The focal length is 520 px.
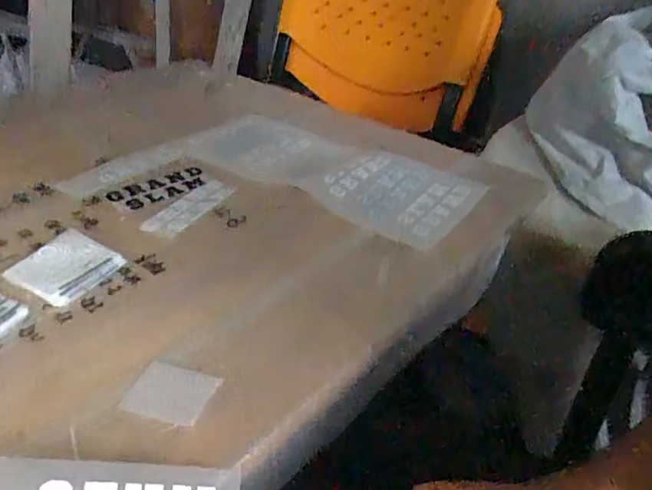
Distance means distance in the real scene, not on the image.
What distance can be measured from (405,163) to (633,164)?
0.297m

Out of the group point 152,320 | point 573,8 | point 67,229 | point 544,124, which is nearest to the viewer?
point 152,320

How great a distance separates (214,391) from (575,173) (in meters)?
0.529

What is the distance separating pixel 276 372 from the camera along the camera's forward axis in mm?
301

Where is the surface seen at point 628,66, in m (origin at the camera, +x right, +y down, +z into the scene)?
(0.341, -0.201, 0.588)

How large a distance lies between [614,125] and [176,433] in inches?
22.89

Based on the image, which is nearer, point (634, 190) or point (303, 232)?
point (303, 232)

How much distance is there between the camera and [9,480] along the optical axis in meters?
0.218

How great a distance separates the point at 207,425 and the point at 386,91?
88.9 centimetres

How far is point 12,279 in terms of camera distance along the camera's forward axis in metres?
0.340

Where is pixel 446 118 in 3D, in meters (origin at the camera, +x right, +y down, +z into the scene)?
(0.232, -0.244, 1.008)

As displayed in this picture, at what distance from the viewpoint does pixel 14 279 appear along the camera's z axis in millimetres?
340

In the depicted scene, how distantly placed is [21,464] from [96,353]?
0.275 ft

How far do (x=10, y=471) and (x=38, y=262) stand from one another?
0.172 metres

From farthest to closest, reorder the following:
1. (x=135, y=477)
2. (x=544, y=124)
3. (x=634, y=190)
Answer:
(x=544, y=124)
(x=634, y=190)
(x=135, y=477)

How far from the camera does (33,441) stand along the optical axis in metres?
0.255

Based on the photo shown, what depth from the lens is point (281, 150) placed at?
50.9cm

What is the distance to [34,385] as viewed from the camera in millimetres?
283

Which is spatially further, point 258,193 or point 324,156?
point 324,156

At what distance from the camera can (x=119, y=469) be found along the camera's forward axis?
0.231 metres

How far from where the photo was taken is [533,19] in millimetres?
955

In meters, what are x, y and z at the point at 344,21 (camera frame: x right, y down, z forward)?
(0.039, -0.465, 1.088)

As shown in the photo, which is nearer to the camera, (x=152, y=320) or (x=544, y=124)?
(x=152, y=320)
